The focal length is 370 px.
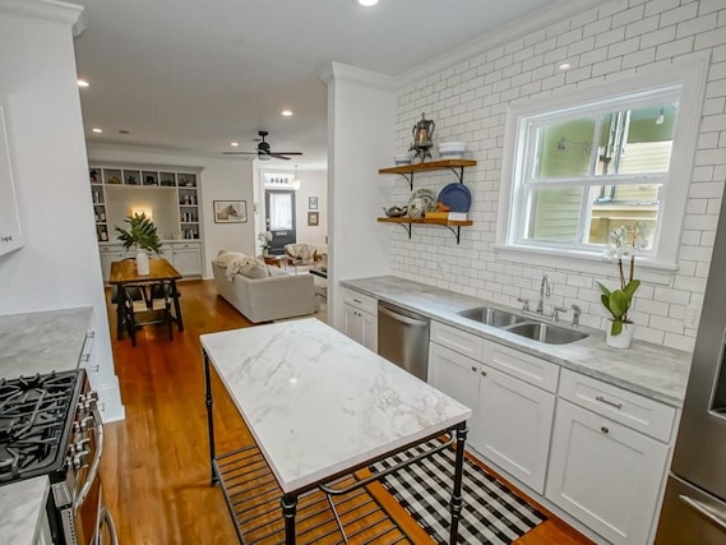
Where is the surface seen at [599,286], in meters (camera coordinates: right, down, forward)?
(1.34, 0.08, 2.19)

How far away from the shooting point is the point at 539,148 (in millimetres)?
2628

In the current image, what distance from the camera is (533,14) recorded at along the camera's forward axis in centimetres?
234

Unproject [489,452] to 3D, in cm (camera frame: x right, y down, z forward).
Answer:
(75, 108, 226)

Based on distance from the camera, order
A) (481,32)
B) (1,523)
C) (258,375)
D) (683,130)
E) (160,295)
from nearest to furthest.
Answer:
(1,523) < (258,375) < (683,130) < (481,32) < (160,295)

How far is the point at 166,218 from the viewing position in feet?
26.0

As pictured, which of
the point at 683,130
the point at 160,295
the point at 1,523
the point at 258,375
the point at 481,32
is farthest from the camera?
the point at 160,295

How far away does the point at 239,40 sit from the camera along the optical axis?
262 centimetres

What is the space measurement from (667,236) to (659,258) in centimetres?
11

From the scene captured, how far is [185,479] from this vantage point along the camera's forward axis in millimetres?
2176

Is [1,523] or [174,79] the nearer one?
[1,523]

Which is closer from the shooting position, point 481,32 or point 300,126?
point 481,32

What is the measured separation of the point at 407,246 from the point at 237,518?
257cm

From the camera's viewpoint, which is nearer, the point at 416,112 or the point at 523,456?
the point at 523,456

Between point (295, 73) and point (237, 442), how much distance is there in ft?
9.98

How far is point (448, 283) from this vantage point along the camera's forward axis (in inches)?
128

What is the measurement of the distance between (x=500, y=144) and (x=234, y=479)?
2806 millimetres

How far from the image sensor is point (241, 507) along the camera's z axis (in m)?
1.97

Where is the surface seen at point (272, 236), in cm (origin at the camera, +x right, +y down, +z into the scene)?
(-265, -104, 1069)

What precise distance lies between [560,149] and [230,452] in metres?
2.94

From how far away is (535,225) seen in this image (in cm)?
272

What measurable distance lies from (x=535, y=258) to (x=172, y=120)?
4.81 metres

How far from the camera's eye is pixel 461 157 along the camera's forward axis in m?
2.90
